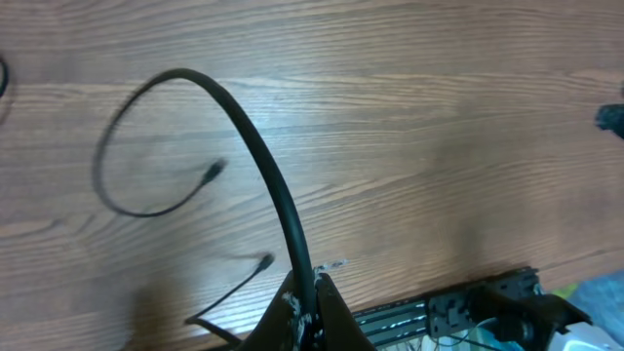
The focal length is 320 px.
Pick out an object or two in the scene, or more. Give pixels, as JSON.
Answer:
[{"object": "cable", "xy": [260, 160]}]

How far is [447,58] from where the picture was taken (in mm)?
544

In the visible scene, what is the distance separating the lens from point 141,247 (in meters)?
0.407

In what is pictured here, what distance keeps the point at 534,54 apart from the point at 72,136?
0.778 m

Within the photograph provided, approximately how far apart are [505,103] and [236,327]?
1.959ft

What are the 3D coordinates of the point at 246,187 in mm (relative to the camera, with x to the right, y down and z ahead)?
(-94, 16, 446)

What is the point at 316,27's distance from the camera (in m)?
0.474

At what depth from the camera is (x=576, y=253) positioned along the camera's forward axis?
2.114ft

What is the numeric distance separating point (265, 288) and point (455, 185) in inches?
14.26

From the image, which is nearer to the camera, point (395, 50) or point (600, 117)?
point (600, 117)

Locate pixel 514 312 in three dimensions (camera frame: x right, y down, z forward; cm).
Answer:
(26.7, 18.1, 41.6)

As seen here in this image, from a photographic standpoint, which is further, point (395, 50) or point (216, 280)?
point (395, 50)

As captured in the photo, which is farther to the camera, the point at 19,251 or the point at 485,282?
the point at 485,282

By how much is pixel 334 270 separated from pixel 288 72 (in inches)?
12.03

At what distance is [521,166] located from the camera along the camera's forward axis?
59.6 cm

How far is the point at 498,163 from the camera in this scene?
58.0 cm

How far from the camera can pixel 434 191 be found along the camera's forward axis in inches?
21.23

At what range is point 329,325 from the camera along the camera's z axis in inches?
2.45
